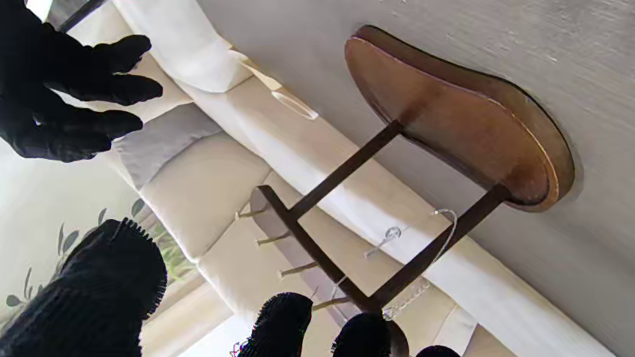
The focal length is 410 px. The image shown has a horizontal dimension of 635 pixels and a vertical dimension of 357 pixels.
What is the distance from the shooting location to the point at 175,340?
533mm

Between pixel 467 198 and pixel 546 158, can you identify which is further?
pixel 467 198

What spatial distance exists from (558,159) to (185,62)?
87.0 centimetres

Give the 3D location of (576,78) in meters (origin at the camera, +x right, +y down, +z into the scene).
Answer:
(0.136, -0.051, 0.228)

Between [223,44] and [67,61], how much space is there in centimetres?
71.1

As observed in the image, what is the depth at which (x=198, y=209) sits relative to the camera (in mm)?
706

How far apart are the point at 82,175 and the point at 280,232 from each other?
1.998ft

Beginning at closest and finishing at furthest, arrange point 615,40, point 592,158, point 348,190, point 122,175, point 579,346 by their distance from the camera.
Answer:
point 615,40 → point 592,158 → point 579,346 → point 348,190 → point 122,175

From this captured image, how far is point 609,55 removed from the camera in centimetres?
20.2

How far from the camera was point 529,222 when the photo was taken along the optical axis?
377mm

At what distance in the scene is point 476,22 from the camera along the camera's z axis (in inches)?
10.37

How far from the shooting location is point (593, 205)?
288 millimetres

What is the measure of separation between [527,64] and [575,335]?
0.331 m

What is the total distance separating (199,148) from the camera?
797 millimetres

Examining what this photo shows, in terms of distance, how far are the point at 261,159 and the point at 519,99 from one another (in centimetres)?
54.5

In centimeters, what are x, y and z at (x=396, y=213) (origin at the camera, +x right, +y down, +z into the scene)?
(11.1, 5.0, 58.2)

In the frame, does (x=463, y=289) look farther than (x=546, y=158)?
Yes

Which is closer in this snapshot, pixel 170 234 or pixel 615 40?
pixel 615 40

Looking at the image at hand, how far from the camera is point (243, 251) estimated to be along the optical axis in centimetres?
62.0

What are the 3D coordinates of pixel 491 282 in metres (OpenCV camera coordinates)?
(0.205, 0.124, 0.485)

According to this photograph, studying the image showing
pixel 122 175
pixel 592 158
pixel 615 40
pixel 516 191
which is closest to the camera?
pixel 615 40

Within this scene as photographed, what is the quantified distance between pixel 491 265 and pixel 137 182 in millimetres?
624

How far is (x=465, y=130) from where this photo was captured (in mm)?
337
